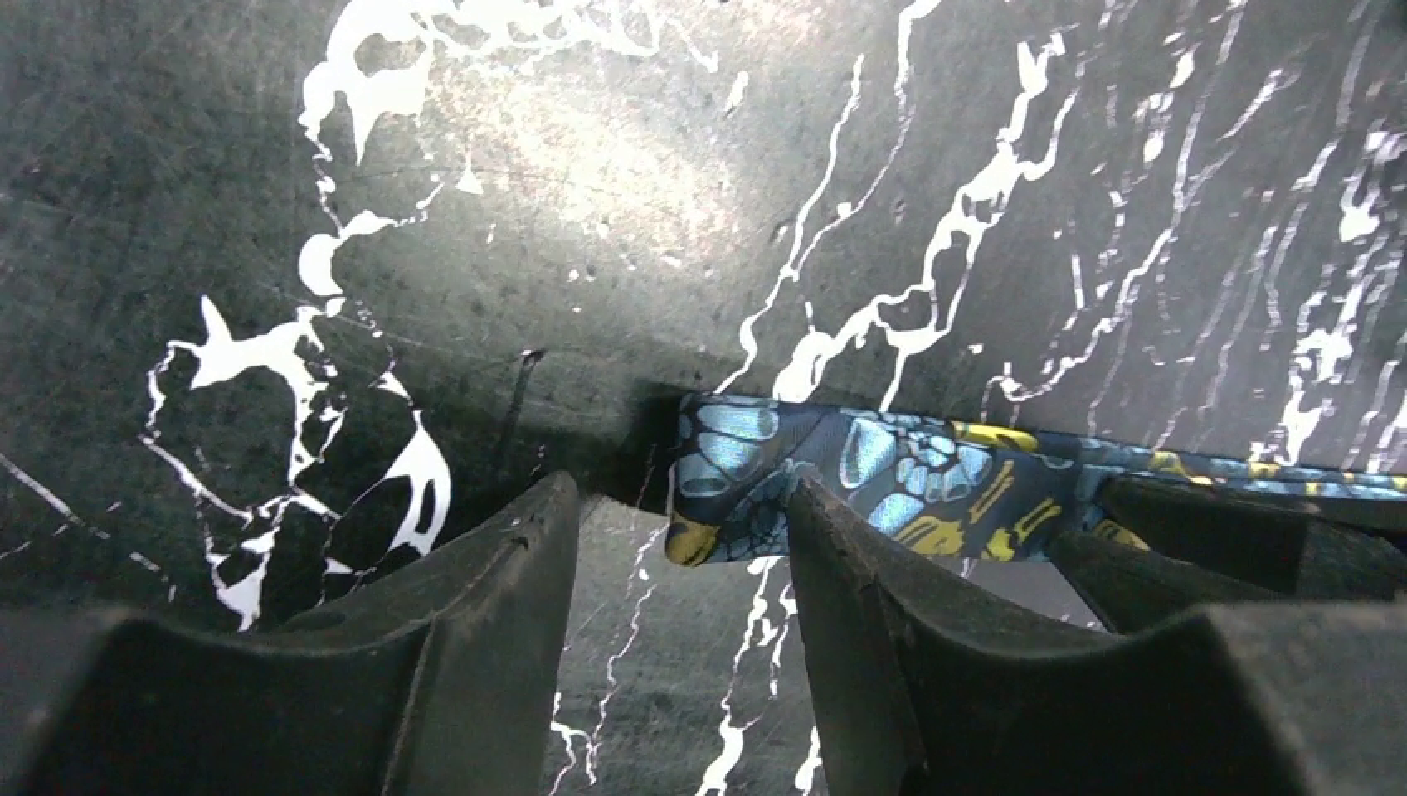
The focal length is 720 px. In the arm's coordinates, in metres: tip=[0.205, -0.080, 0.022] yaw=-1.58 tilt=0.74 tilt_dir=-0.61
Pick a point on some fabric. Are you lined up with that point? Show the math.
Fabric: at (964, 488)
Going straight down, the gripper lands at: (679, 490)
Offset right in the picture ≈ 0.082 m
Offset up in the picture ≈ -0.014 m
Picture right, in the arm's axes = (cos(yaw), sin(yaw)) = (cos(-1.58), sin(-1.58)) = (-0.009, -1.000)
Picture up, in the arm's axes = (-sin(yaw), cos(yaw)) = (1.000, -0.009)
Move = offset right · picture right + offset up · picture up = 0.082 · (-0.009, -1.000) + (-0.014) · (1.000, -0.009) = (-0.015, -0.082) m
New position = tip + move = (0.205, -0.080) + (-0.015, -0.082) = (0.190, -0.162) m
Distance to move = √((-0.015)² + (-0.082)²) = 0.083 m
Lined up (within 0.02 m)? 0.083 ≥ 0.02, so no
